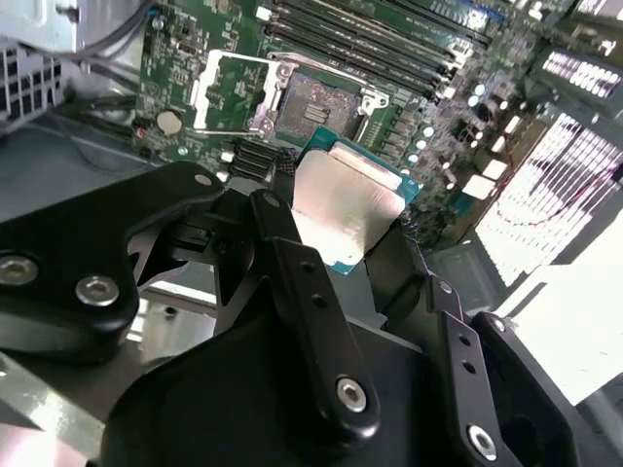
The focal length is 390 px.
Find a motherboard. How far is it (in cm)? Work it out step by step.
Location: (416, 80)
Endpoints: (152, 19), (498, 133)
Span in pixels = sqrt((498 - 152)**2 + (133 - 19)**2) = 364 px
True span ~ 28.7 cm
Depth = focal length * true span / span in pixels = 390 * 28.7 / 364 = 30.8 cm
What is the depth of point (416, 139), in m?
0.33
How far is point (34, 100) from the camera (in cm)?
28.8
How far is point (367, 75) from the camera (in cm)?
30.2
